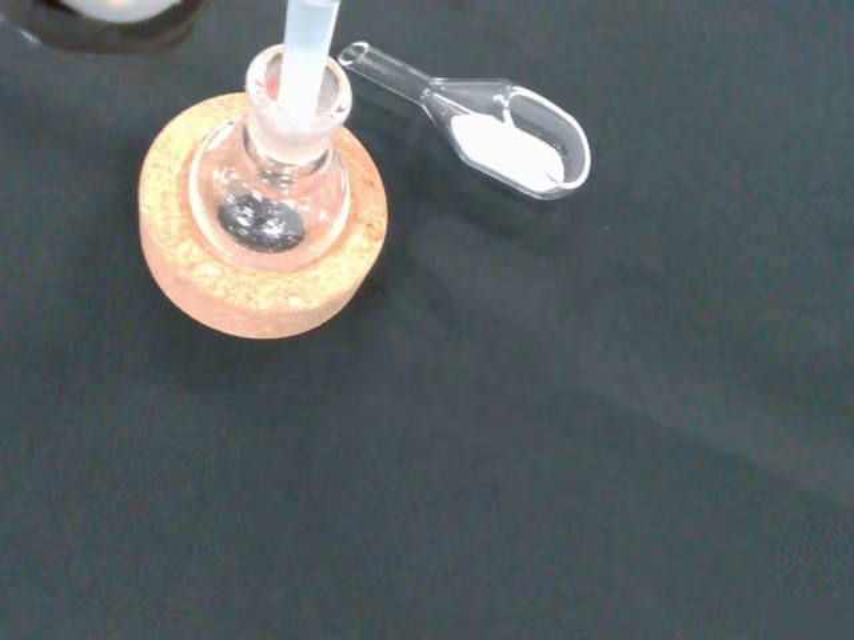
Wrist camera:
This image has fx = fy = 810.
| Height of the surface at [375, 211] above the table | 0.03 metres |
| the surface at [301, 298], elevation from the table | 0.03 metres |
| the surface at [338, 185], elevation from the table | 0.04 metres |
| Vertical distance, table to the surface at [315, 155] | 0.07 metres |
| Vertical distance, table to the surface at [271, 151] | 0.07 metres |
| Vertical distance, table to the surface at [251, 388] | 0.00 metres |
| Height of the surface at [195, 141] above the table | 0.03 metres |
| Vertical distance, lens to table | 0.27 metres |
